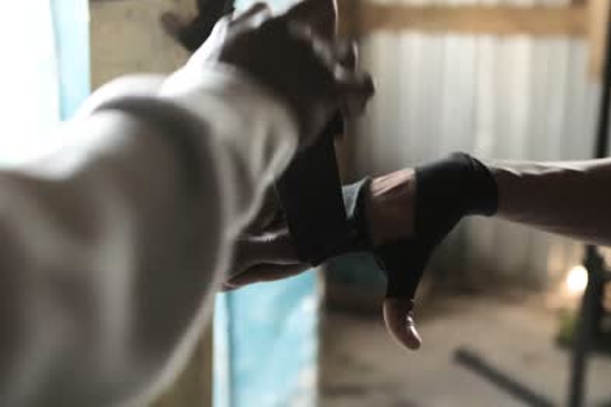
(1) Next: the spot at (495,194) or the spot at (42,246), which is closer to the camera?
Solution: the spot at (42,246)
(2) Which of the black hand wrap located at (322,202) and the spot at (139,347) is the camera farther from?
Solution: the black hand wrap located at (322,202)
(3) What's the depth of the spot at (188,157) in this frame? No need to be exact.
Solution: 1.08 metres
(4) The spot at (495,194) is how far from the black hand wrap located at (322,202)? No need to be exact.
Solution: 0.20 metres
